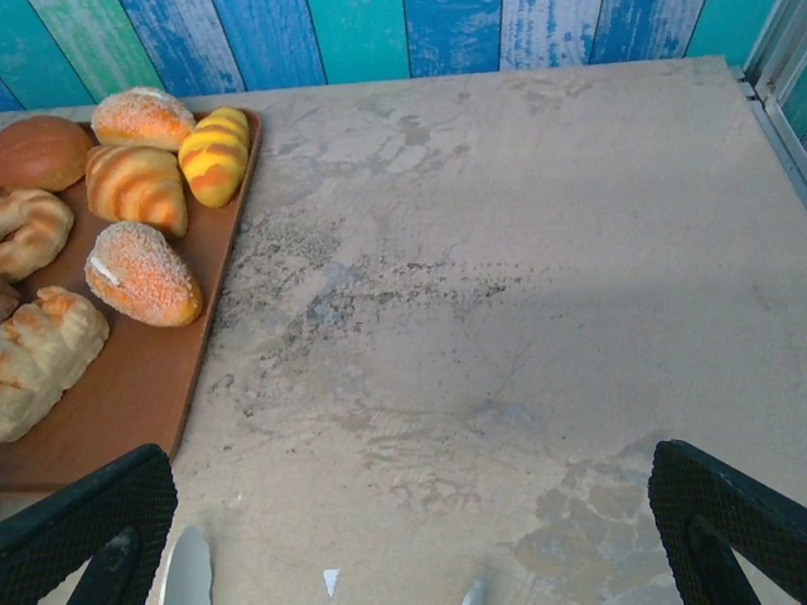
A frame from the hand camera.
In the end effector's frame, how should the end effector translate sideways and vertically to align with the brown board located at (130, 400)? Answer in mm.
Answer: Left: 198 mm; down: 151 mm
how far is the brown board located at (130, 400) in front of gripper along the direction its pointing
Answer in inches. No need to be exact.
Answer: Around 8 in
